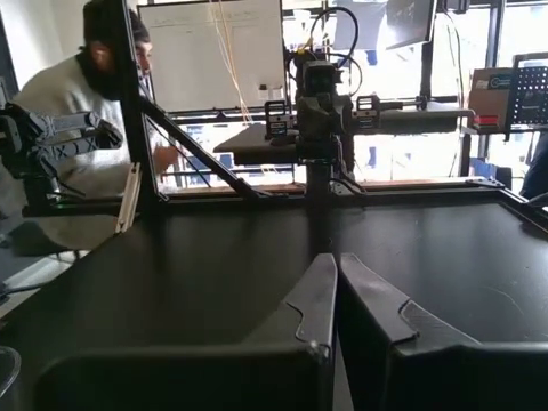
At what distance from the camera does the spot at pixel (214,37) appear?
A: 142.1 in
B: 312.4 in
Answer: A
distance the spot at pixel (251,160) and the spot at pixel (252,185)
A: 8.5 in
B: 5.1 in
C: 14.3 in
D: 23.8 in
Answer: C
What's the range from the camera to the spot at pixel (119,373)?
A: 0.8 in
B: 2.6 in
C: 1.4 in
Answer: C
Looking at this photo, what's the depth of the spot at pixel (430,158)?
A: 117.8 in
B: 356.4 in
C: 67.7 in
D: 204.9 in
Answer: A
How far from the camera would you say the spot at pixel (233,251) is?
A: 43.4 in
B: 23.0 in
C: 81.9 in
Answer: B
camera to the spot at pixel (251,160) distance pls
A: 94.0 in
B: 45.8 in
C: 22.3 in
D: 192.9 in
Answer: B
